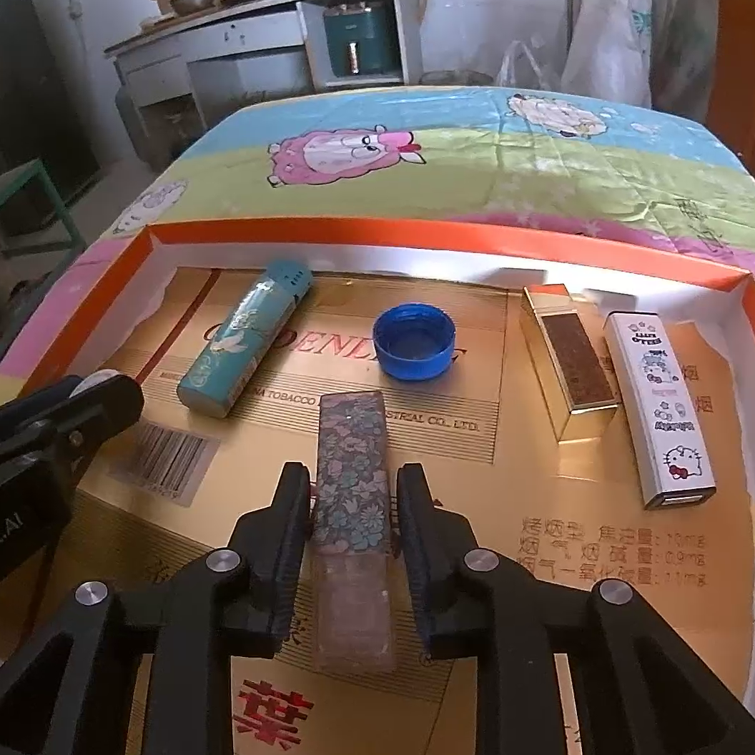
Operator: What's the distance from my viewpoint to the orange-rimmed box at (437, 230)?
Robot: About 17cm.
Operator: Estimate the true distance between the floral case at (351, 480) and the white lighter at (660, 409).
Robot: About 10cm.
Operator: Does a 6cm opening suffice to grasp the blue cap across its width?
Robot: Yes.
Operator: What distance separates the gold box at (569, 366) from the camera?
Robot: About 13cm.
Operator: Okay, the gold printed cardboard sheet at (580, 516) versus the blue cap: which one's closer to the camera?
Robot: The gold printed cardboard sheet.
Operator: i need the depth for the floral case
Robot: About 11cm.
